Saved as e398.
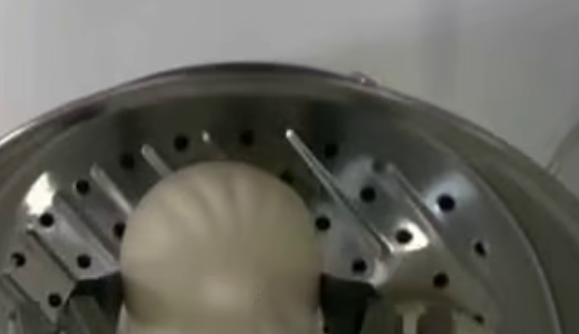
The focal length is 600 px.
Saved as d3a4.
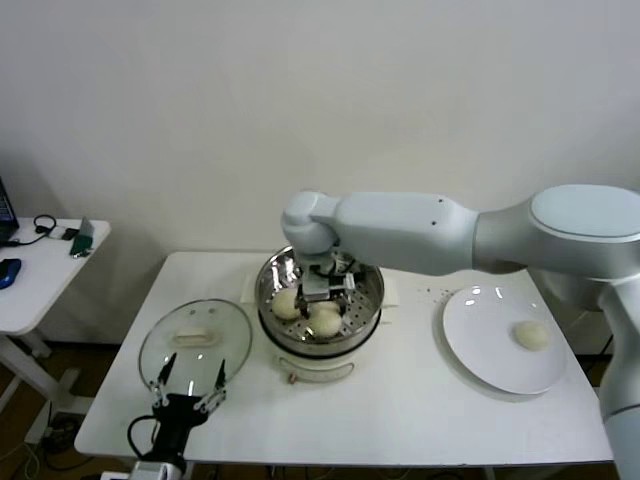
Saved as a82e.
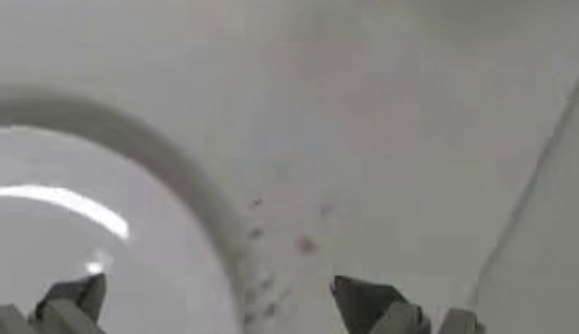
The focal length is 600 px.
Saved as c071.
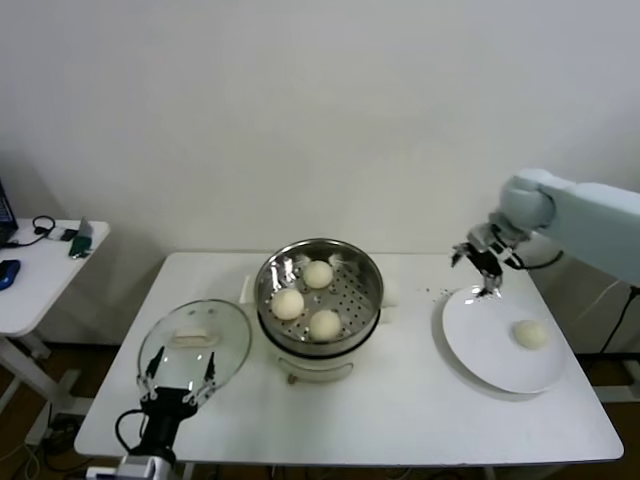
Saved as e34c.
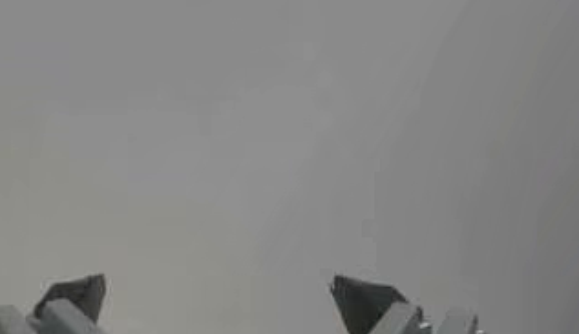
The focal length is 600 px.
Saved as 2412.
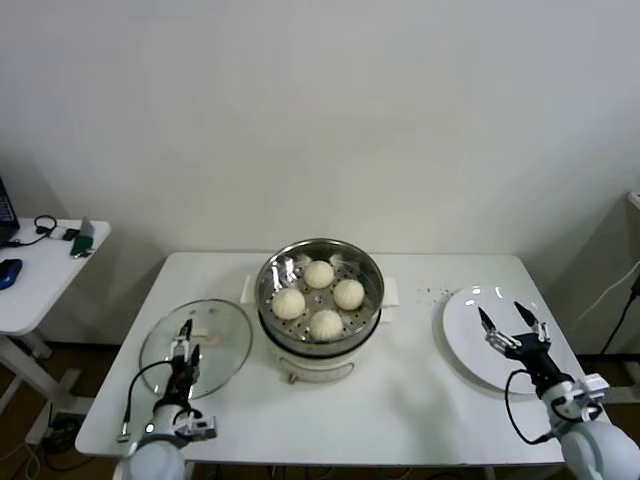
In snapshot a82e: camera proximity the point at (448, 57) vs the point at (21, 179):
The point at (21, 179).
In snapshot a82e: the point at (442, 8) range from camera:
18.4 in.
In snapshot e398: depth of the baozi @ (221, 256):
9.0 in.
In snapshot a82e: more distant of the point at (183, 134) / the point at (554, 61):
The point at (554, 61).
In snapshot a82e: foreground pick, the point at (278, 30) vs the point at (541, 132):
The point at (278, 30).
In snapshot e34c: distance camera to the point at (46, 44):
22.3 in.
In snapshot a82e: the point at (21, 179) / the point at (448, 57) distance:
12.7 in.
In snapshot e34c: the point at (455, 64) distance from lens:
22.1 in.
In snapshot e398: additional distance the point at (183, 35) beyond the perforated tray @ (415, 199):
4.7 in.
